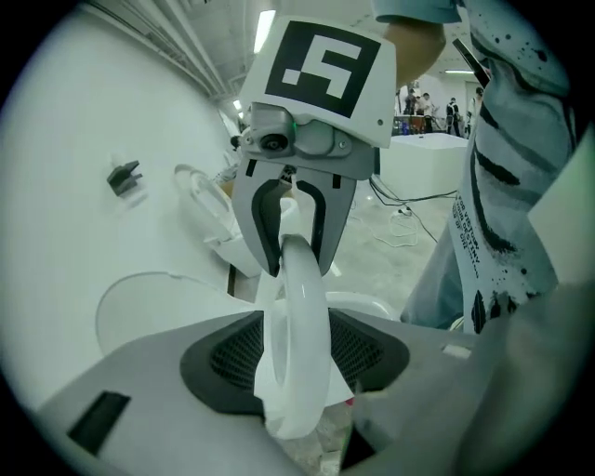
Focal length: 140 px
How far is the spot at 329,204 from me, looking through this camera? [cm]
I'd say 10.8 cm.
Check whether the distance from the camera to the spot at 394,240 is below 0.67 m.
no
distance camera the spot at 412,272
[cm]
The spot at 412,272 sits about 75.5 cm away.
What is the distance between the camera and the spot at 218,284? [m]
Somewhere near 0.929 m.
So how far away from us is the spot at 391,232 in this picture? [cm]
Around 104.3 cm.
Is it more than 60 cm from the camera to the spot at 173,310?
no
